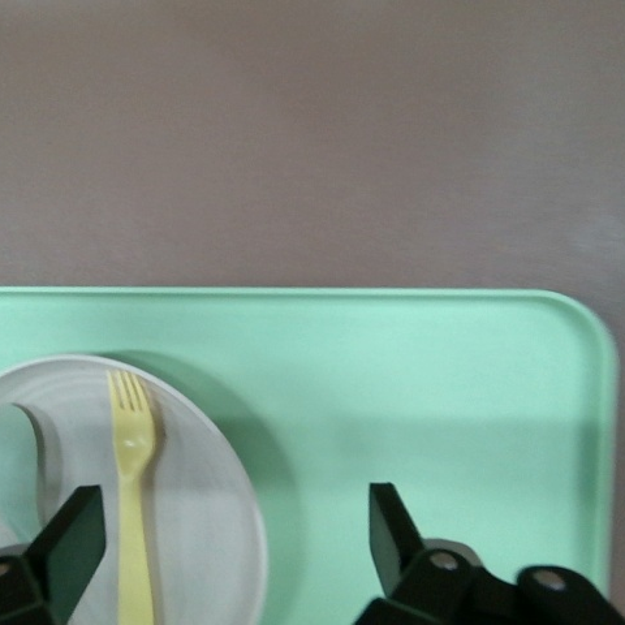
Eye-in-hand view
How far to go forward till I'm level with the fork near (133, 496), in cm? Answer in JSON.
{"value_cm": 10.1}
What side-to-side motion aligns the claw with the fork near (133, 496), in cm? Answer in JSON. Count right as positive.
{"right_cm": -6.1}
